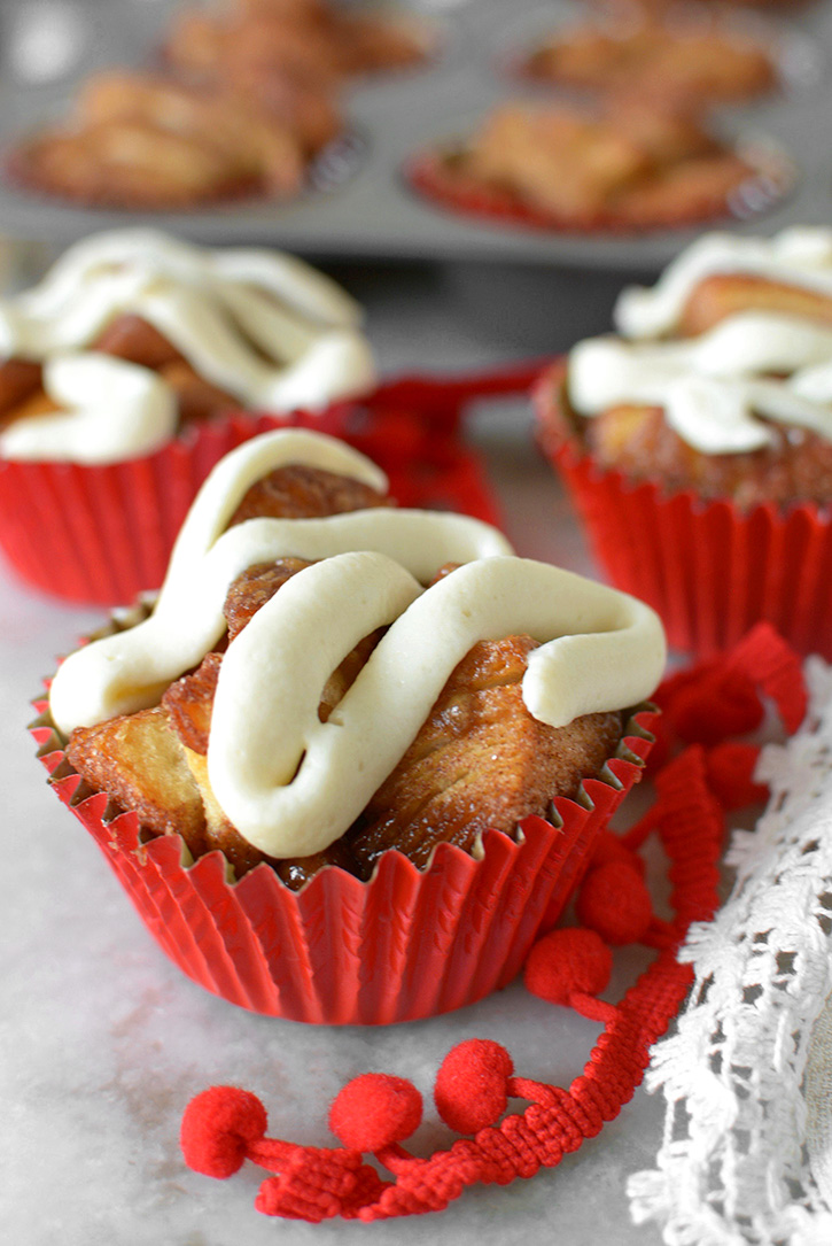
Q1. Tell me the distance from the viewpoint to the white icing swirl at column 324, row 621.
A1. 21.1 centimeters

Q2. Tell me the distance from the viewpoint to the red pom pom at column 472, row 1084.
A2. 21.3 centimeters

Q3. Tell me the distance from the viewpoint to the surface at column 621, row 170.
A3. 38.4 centimeters

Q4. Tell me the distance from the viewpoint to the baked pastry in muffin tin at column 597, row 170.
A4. 38.4 centimeters

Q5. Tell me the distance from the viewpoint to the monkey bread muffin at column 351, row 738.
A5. 20.8 centimeters

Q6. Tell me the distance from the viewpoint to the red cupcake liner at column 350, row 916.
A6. 21.0 centimeters

